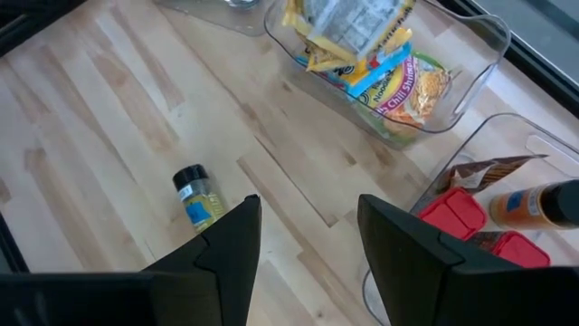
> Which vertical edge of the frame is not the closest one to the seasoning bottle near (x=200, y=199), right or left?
Right.
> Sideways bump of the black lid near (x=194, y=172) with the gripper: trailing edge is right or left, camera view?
Right.
